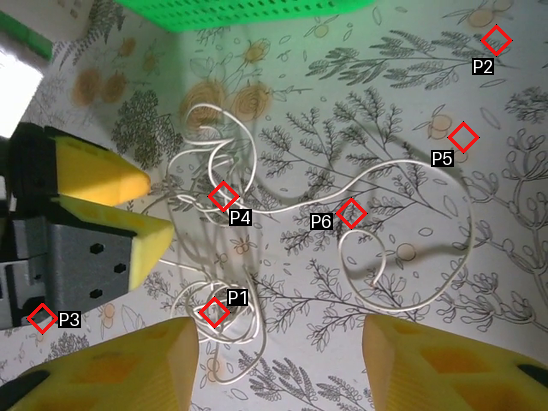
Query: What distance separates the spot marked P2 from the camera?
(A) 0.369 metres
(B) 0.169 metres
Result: B
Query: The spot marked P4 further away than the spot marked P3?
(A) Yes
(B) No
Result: A
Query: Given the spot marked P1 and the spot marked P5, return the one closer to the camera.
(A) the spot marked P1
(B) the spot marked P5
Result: B
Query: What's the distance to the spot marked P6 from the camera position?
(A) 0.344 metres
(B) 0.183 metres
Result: B
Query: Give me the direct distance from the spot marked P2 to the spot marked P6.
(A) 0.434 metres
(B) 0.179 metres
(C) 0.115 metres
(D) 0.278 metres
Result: C
